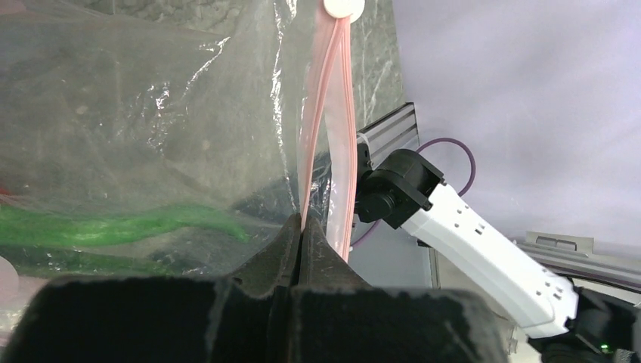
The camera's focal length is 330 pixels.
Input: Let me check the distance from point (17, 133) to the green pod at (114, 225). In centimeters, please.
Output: 9.2
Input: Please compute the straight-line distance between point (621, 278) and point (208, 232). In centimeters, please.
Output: 65.8
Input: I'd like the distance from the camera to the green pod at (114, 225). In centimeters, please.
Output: 26.8
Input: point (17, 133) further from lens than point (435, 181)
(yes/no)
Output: No
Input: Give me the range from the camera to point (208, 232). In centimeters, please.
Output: 33.4
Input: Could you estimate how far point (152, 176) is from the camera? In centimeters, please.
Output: 29.2
